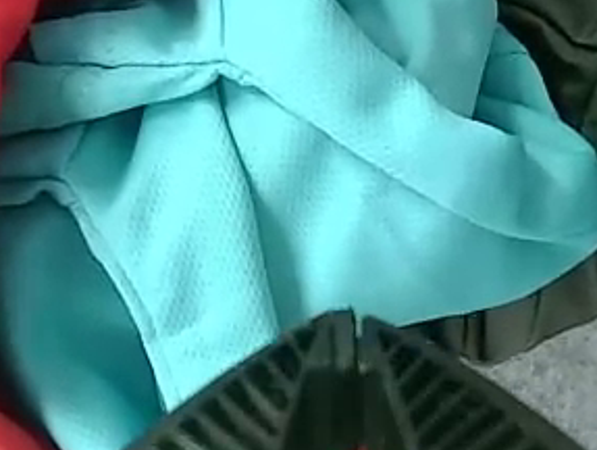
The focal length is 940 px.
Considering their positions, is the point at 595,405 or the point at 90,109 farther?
the point at 595,405

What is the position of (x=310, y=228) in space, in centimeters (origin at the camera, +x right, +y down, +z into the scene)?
(0.3, 0.1, 19.0)

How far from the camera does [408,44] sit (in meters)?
0.197

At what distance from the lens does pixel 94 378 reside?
19.4 cm

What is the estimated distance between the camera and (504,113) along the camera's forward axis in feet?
0.713

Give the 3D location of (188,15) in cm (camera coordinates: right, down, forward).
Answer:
(-2.3, -4.4, 20.1)

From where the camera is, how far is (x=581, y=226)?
0.642ft

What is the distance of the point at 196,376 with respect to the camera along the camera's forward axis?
18.6 cm

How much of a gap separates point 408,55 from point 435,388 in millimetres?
99

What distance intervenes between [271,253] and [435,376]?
0.078 metres

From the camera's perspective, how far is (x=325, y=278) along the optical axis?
19.1 centimetres

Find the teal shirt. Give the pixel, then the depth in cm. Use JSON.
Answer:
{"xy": [308, 136], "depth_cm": 18.5}

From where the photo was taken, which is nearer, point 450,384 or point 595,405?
point 450,384

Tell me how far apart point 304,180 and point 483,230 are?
0.038m

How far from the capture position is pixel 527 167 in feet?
0.604

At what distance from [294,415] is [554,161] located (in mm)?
103

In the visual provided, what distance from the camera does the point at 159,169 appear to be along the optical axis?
190 mm
